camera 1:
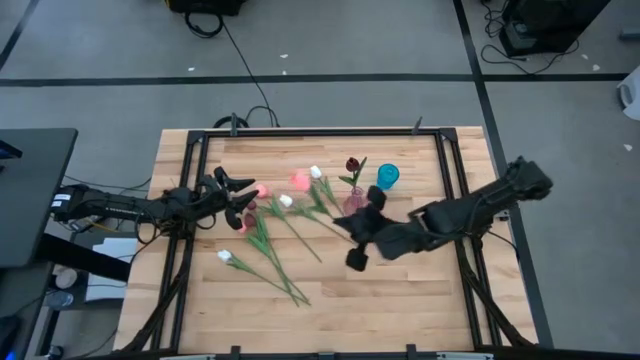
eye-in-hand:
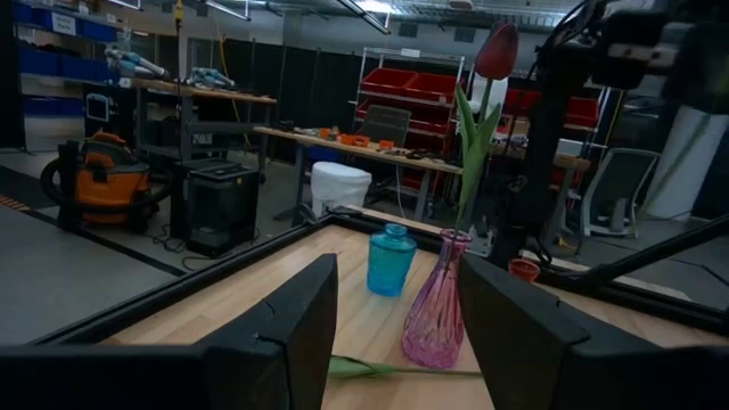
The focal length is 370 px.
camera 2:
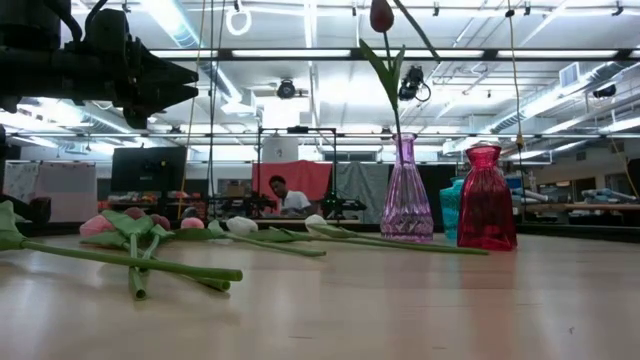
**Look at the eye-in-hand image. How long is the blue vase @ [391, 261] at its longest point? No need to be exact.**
4 inches.

